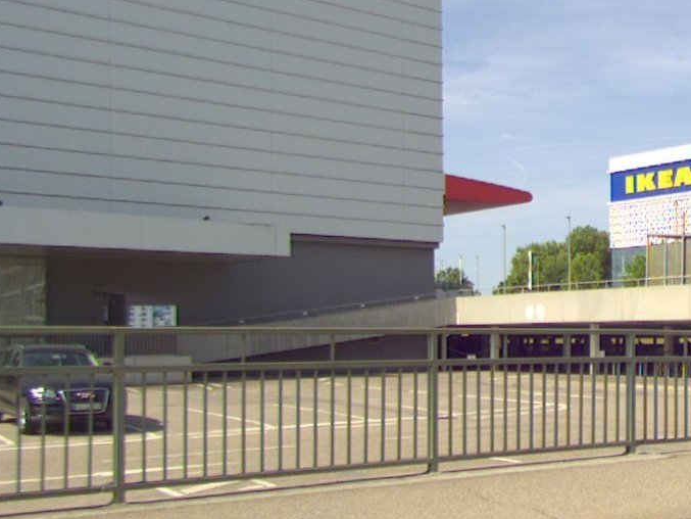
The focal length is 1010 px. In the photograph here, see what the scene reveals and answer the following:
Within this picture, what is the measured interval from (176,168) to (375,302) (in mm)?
10860

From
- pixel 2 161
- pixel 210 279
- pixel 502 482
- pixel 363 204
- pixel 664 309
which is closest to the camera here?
pixel 502 482

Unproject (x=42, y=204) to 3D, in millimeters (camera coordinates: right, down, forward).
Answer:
(-10880, -1855, 41638)

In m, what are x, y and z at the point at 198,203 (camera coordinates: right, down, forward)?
(-5.74, -2.16, 44.44)

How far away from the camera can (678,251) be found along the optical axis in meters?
37.0

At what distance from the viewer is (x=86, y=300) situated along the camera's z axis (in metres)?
42.8

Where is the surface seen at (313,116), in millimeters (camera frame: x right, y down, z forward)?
(-1200, -6094, 47229)

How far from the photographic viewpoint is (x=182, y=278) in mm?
44692

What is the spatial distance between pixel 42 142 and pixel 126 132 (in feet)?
10.1

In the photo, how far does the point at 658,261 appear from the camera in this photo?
37882mm

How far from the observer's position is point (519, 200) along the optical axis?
52738 millimetres

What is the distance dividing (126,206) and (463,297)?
15.1 meters

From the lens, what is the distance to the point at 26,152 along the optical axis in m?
41.5

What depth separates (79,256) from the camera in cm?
4281

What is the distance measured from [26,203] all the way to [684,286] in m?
24.5

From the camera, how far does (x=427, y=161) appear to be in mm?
50076

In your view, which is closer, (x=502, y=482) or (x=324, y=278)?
(x=502, y=482)

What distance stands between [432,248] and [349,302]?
5277mm

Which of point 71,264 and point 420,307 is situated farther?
point 420,307

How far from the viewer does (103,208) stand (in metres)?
42.7

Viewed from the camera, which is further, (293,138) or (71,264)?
(293,138)

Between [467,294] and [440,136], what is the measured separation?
7757 millimetres

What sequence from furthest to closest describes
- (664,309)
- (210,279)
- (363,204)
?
(363,204) → (210,279) → (664,309)
